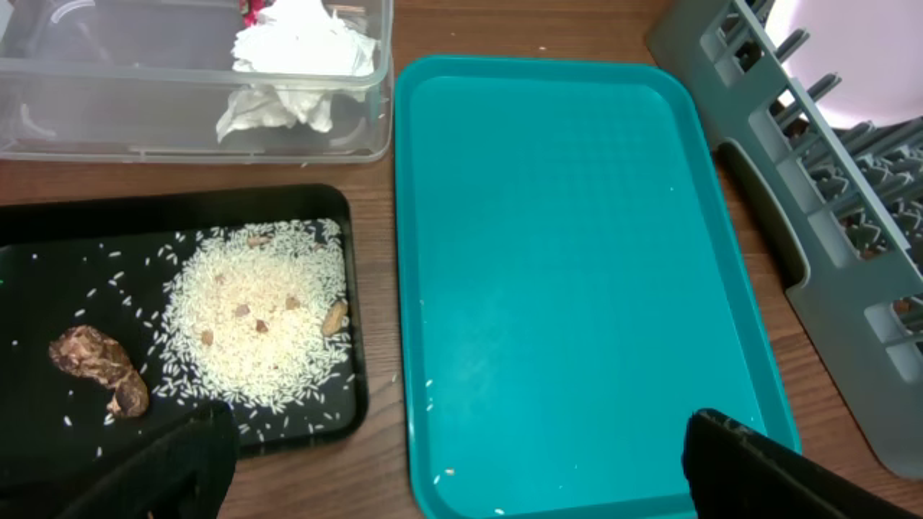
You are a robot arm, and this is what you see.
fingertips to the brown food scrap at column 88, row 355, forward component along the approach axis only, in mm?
169

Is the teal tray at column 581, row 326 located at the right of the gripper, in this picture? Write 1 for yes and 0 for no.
1

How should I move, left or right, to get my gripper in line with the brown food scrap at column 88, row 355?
left

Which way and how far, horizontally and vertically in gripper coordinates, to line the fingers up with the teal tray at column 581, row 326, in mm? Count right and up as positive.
97, -145

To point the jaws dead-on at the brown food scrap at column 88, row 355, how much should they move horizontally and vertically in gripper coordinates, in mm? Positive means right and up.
-240, -114

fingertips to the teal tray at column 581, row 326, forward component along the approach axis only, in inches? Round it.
10

